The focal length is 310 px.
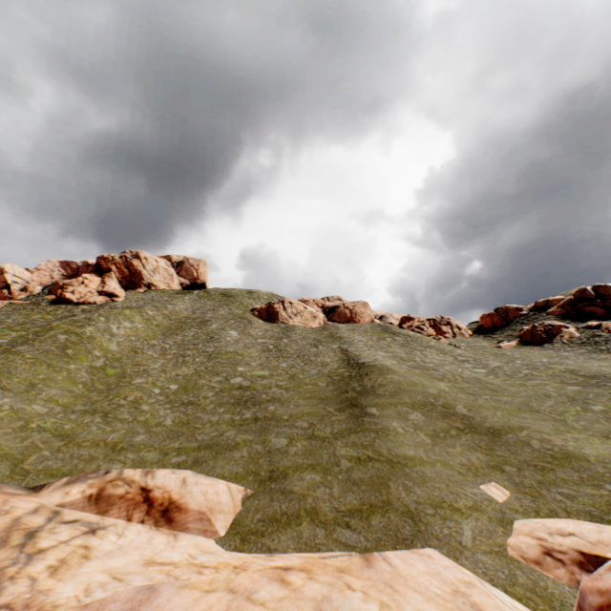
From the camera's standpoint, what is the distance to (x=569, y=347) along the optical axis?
37.6m

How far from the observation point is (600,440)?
51.9 feet

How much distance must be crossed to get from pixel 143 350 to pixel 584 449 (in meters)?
38.9

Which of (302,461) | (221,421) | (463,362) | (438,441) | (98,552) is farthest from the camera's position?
(463,362)

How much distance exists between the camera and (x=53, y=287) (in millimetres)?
65375

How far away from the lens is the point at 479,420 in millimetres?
18547

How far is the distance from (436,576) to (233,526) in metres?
9.89

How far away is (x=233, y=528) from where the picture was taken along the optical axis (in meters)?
11.3

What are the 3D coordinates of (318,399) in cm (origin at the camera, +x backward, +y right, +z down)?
(-2369, 100, 729)

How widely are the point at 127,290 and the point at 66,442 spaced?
60.9 meters

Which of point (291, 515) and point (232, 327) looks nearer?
point (291, 515)

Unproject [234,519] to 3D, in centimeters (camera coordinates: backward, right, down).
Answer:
(-1178, -274, 827)

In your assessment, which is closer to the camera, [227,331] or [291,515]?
[291,515]

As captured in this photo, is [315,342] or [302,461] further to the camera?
[315,342]

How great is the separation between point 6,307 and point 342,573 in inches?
3051

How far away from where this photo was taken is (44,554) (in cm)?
752

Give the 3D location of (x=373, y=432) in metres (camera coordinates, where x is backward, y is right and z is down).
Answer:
(-17.09, 3.82, 7.13)

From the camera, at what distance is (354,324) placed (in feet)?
188

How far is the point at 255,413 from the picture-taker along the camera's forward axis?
72.5ft

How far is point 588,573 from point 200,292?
74826 millimetres

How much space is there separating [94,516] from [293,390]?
17049 mm

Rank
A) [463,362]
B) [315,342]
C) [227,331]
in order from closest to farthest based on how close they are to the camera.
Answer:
[463,362] → [315,342] → [227,331]

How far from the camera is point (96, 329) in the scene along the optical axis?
117 feet
